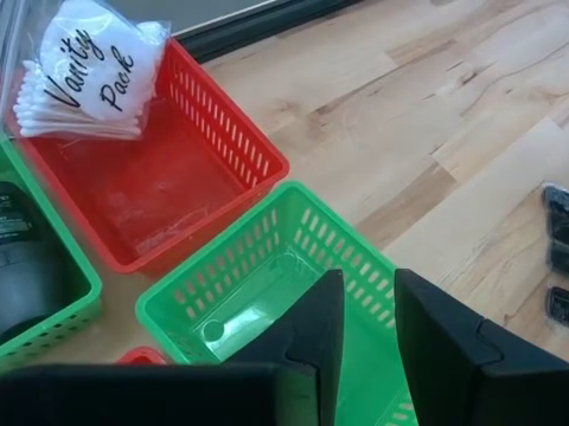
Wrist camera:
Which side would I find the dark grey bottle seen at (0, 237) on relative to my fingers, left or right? left
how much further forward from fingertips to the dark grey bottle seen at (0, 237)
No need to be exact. 3 in
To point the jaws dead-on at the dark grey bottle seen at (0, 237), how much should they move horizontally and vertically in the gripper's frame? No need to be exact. left by 7 in, down by 1 in
